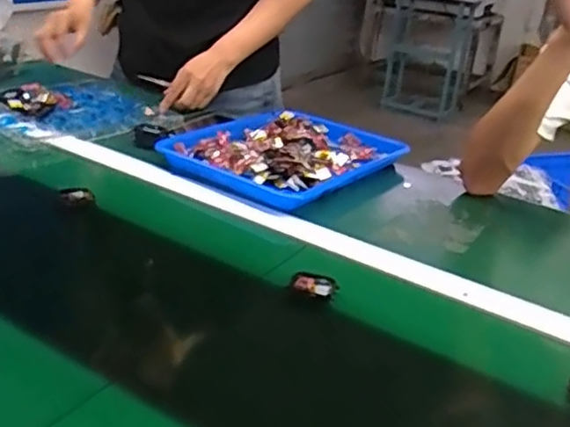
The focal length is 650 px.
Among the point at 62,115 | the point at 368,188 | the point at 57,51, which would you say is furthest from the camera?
the point at 57,51

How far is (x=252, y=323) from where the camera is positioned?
1.333 meters

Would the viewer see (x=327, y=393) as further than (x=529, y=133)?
Yes

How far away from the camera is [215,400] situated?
1.314 metres

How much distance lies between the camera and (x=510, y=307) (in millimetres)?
643

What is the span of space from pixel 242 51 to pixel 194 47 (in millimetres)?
92

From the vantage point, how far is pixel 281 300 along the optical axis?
4.359ft

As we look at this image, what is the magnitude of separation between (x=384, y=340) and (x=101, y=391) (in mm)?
839

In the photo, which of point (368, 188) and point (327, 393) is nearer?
point (368, 188)

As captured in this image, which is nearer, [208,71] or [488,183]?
[488,183]

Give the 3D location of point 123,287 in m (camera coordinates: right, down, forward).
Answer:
(-0.330, 0.152, 1.331)

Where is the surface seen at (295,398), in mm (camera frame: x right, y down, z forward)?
(22, 368, 1299)

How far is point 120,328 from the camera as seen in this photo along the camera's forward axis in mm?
1376

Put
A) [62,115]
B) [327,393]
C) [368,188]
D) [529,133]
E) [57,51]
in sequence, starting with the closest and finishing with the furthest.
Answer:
[529,133] → [368,188] → [62,115] → [57,51] → [327,393]

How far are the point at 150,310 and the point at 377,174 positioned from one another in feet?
2.175

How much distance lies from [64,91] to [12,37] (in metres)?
0.214

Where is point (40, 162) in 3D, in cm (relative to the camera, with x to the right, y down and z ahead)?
(-33.7, -7.1, 89.3)

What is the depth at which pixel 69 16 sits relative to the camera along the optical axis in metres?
1.132

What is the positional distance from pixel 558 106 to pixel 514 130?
0.117m

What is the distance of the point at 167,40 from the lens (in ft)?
3.825

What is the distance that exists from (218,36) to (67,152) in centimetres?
36.3

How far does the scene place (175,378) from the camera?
134.0cm

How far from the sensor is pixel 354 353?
4.235 feet
